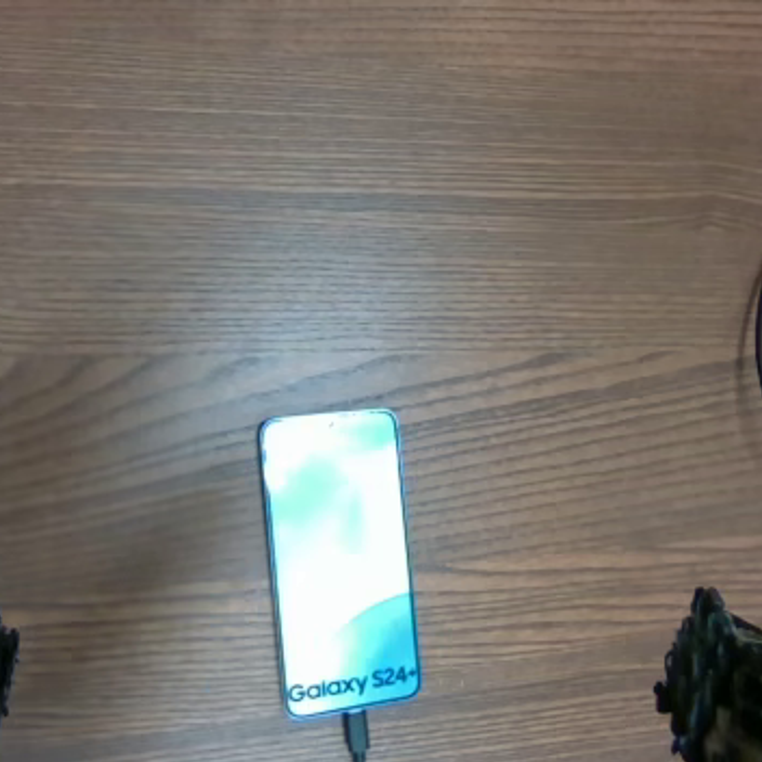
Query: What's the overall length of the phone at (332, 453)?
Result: 15.6 cm
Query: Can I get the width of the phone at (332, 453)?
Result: 7.5 cm
